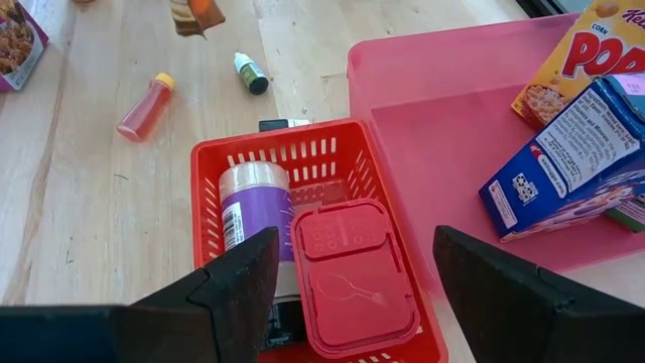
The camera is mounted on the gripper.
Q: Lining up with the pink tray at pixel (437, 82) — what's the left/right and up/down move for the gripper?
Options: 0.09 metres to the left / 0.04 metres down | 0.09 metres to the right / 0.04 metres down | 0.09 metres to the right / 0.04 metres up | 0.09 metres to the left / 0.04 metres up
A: 0.09 metres to the right / 0.04 metres up
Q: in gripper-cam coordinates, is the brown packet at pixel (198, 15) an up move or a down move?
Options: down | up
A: up
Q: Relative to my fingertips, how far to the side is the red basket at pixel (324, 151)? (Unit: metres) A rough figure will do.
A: 0.01 metres to the left
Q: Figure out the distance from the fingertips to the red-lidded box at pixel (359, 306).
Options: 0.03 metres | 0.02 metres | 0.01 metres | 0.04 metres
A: 0.04 metres
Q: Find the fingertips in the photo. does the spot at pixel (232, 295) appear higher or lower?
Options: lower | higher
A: lower
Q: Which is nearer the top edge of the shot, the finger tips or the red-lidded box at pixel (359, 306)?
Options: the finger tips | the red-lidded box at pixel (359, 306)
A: the finger tips
